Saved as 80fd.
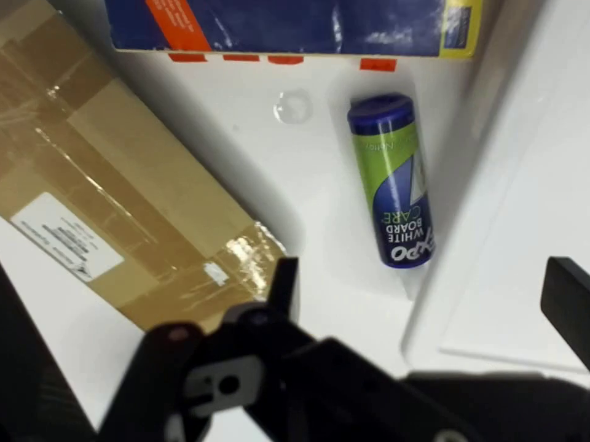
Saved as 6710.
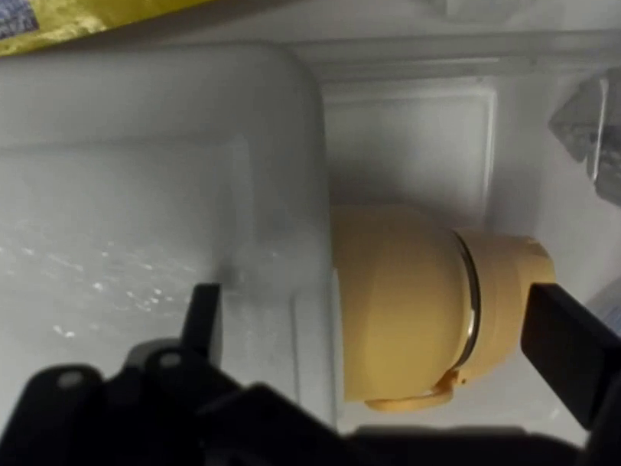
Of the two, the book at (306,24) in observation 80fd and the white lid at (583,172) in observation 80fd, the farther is the book.
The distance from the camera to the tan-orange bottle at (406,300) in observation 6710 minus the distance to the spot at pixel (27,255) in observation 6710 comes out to 9.4 centimetres.
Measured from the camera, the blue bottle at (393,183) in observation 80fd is 35.7 centimetres away.
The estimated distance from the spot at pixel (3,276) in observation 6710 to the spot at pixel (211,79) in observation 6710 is 7.7 centimetres.
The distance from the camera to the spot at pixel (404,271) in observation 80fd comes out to 43.7 centimetres.
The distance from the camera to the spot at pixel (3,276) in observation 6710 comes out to 14.6 centimetres.
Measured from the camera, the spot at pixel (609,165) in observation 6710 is 28.2 centimetres away.
